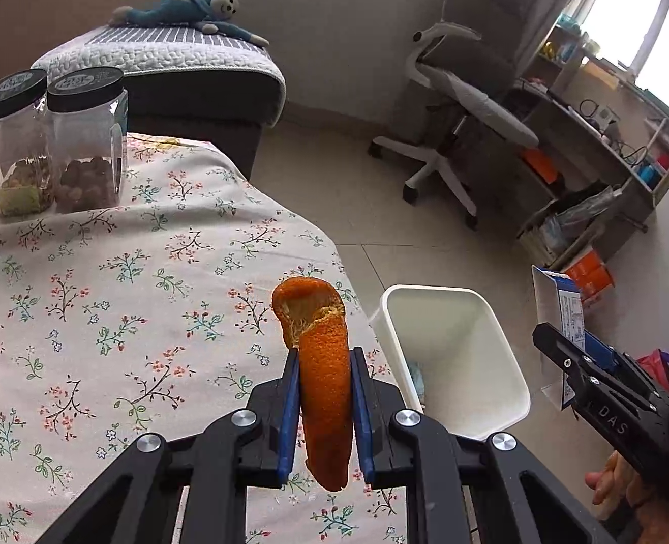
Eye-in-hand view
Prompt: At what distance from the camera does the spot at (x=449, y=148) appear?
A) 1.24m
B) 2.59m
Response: A)

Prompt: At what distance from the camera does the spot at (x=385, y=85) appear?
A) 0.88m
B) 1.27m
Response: B)

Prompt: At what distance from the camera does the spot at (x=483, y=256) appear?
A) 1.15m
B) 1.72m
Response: A)

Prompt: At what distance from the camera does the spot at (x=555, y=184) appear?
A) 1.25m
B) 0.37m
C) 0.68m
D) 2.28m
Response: A)

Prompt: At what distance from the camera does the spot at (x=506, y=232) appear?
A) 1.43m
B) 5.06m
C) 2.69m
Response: A)

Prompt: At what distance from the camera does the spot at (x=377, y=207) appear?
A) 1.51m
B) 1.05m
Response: B)

